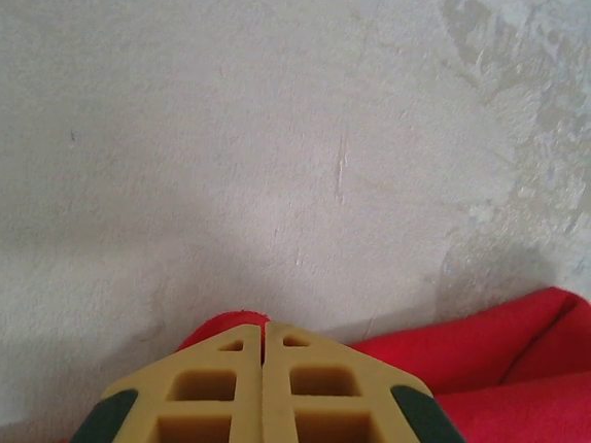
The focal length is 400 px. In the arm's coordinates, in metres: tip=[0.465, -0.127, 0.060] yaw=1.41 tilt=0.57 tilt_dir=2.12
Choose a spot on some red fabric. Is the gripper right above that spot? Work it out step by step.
Red fabric: at (507, 368)
Going straight down, the gripper lands at: (206, 288)
Error right in the picture: about 0.131 m
Error up in the picture: about -0.050 m
Picture right, in the arm's axes = (cos(yaw), sin(yaw)) = (cos(1.41), sin(1.41)) = (0.160, 0.987)
Picture up, in the arm's axes = (-sin(yaw), cos(yaw)) = (-0.987, 0.160)
Move = error right * picture right + error up * picture up = 0.131 * (0.160, 0.987) + (-0.050) * (-0.987, 0.160) = (0.070, 0.121) m
New position = tip + move = (0.465, -0.127) + (0.070, 0.121) = (0.535, -0.006) m
Length of the move = sqrt(0.070^2 + 0.121^2) = 0.140 m
Lined up (within 0.02 m)? 0.140 >= 0.02, so no
